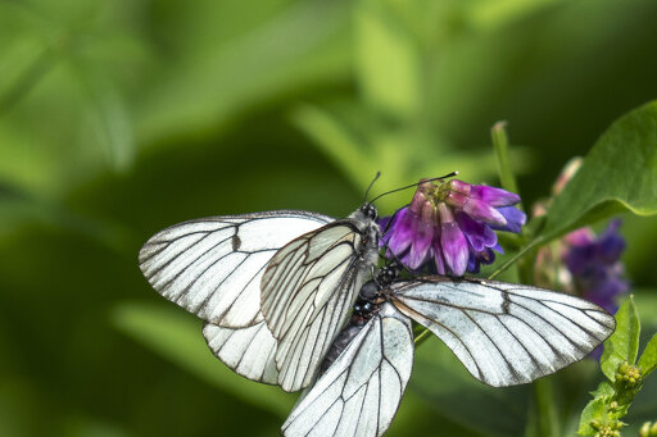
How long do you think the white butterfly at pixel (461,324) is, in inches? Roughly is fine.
2 inches.
